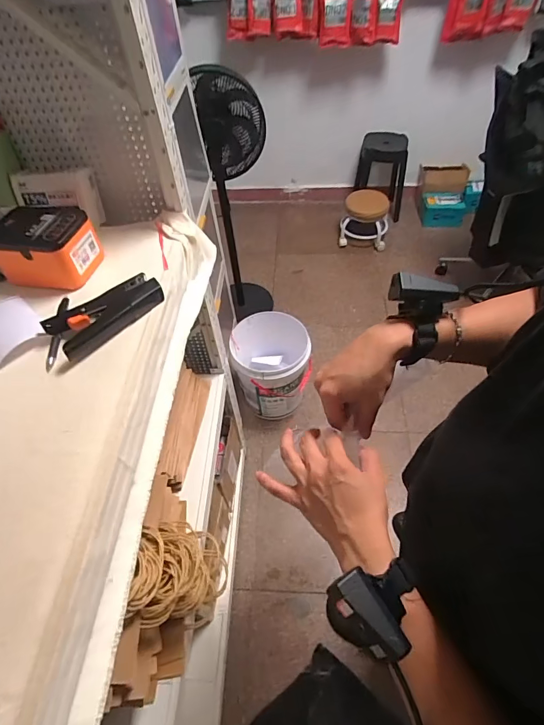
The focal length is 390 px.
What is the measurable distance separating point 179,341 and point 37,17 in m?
0.51

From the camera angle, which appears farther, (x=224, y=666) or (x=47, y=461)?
(x=224, y=666)

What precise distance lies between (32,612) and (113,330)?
0.35 meters

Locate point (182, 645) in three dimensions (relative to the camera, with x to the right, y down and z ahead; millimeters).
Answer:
(-169, 533, 744)

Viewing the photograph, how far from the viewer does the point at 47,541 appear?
0.41 meters

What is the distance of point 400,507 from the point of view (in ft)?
4.90

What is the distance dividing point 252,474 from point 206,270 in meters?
0.98

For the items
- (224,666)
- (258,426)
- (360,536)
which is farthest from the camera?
(258,426)

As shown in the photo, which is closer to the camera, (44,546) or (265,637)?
(44,546)

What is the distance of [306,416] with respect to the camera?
1.81m

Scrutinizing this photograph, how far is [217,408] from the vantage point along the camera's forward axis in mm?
1173

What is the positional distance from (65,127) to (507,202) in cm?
160.6

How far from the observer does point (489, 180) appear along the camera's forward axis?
1.95m

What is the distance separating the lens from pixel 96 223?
0.79 meters

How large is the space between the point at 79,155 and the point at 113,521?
2.246ft

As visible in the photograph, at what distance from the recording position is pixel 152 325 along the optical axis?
0.61m

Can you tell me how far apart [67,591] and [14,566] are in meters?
0.07

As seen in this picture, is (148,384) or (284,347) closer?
(148,384)

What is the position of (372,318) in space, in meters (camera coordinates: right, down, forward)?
(0.547, -0.237, 2.145)

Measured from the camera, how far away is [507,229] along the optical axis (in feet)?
5.65

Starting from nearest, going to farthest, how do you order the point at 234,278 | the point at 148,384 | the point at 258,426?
the point at 148,384 → the point at 258,426 → the point at 234,278

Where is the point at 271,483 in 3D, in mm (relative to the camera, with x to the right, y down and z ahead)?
(-1, 139, 454)

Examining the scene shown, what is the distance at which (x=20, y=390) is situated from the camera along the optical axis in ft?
1.76
